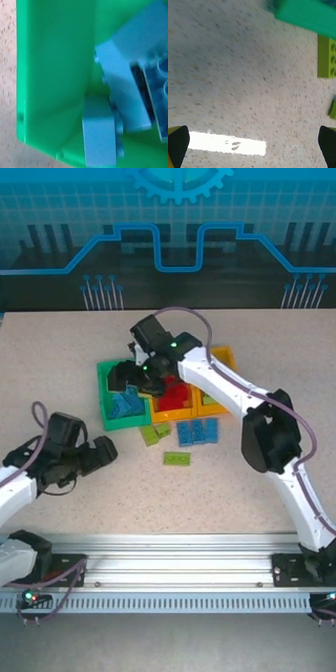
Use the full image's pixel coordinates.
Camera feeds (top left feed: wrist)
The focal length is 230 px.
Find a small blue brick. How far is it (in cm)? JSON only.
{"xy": [100, 133], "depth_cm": 13.4}
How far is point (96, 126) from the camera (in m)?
0.133
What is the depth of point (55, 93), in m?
0.168
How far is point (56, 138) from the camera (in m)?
0.176
